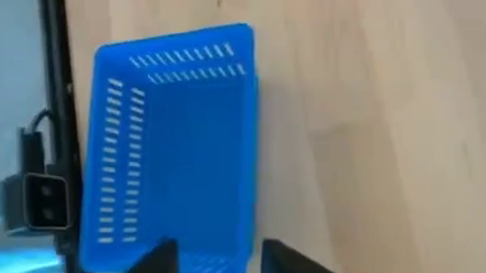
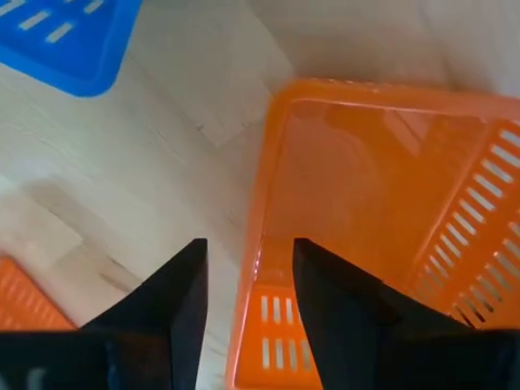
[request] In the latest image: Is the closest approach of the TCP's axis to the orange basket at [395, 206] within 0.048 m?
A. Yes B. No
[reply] B
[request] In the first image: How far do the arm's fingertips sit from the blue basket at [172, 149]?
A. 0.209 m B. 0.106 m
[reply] A
